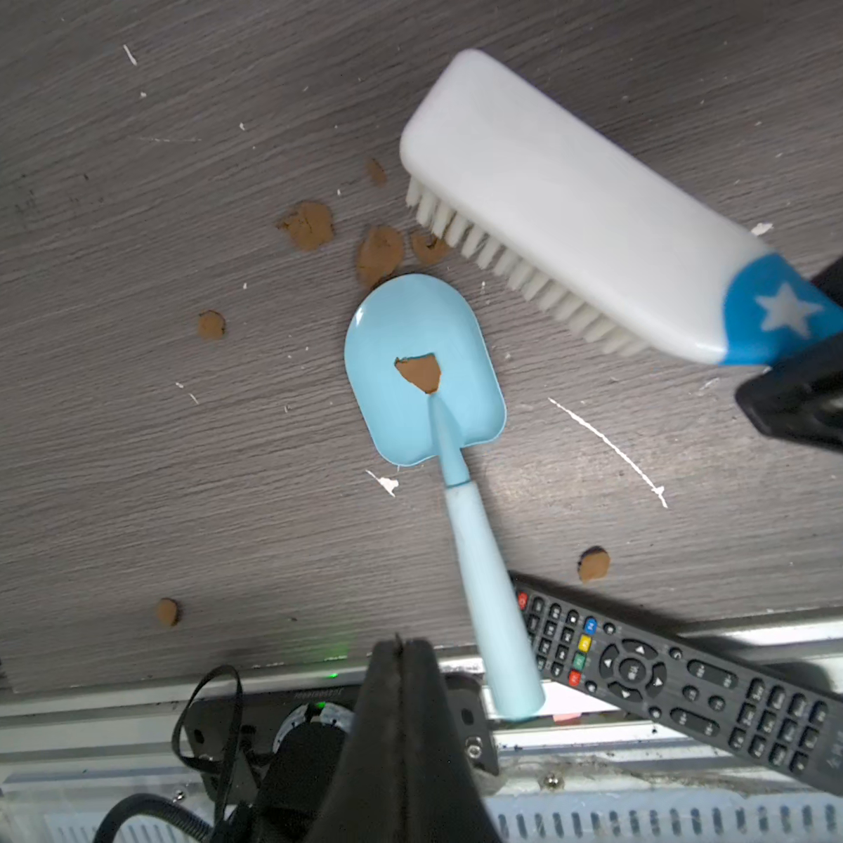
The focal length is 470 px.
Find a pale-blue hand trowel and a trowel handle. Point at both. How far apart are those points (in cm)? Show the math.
Pale-blue hand trowel: pixel (415, 320), depth ≈ 23.5 cm
Trowel handle: pixel (500, 627), depth ≈ 23.2 cm
Difference across the image ≈ 14.8 cm
Depth difference = 23.5 - 23.2 = 0.3 cm
Straight-line distance = √(difference across the image² + depth difference²) = √(14.8² + 0.3²) = 14.8 cm
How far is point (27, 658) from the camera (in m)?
0.330
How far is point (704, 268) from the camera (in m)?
0.109
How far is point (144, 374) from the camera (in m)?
0.269
